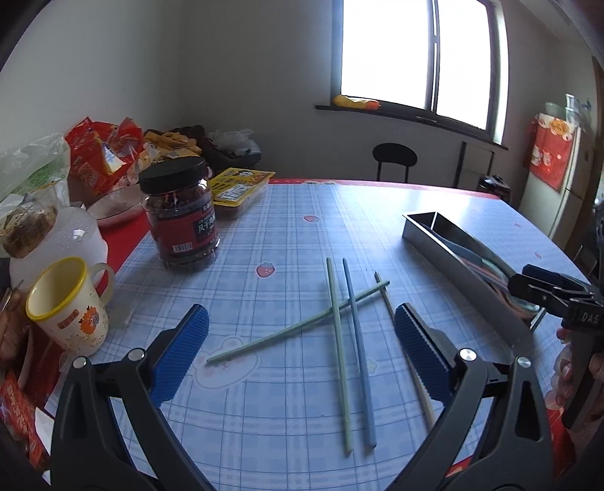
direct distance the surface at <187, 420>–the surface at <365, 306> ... 22.3 cm.
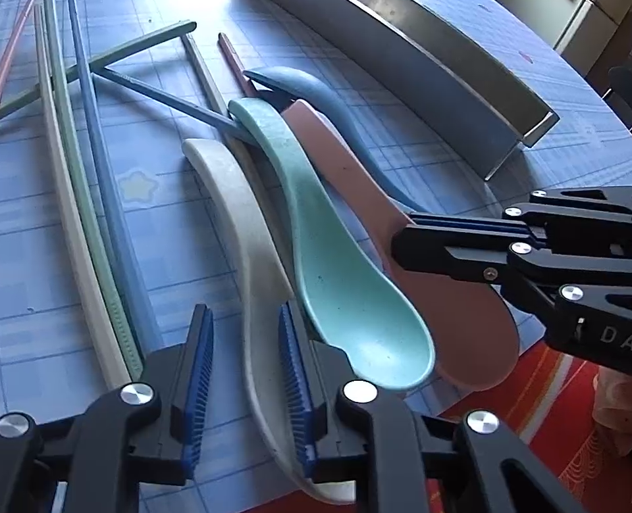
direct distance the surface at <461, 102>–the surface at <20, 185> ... 23.1 cm.
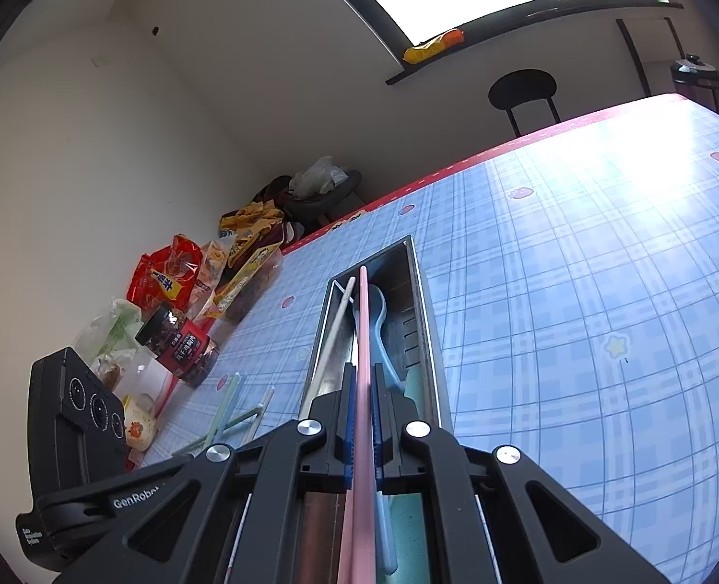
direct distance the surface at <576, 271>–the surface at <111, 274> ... 107.9 cm.
